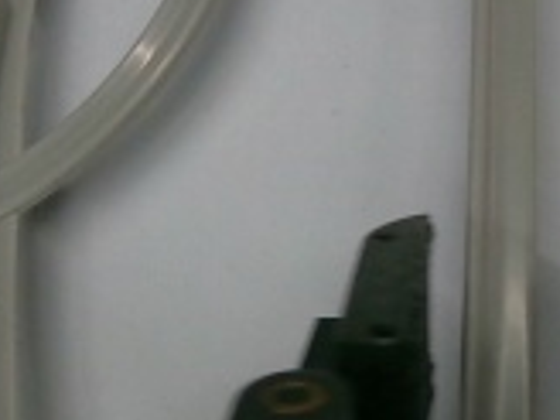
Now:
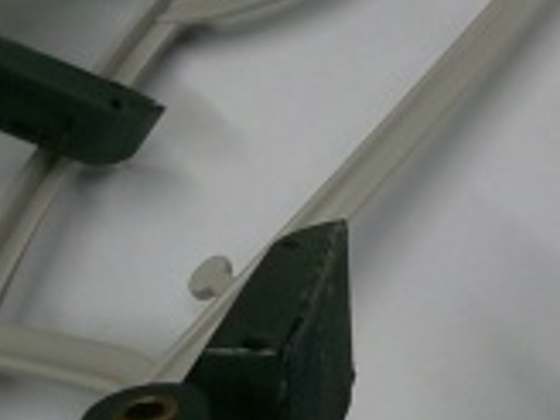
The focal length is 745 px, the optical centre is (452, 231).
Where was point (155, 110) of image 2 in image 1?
moved
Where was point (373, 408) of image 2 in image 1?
out of view
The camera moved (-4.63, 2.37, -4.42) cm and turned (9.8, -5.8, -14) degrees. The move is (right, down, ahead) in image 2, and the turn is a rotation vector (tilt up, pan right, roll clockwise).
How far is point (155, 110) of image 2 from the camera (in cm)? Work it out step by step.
Match in image 1: it moved, so can't triangulate
Depth by eye ≈ 17.7 cm
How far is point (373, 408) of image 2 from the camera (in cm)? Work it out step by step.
Match in image 1: out of view, so can't triangulate
Depth by eye ≈ 15.2 cm
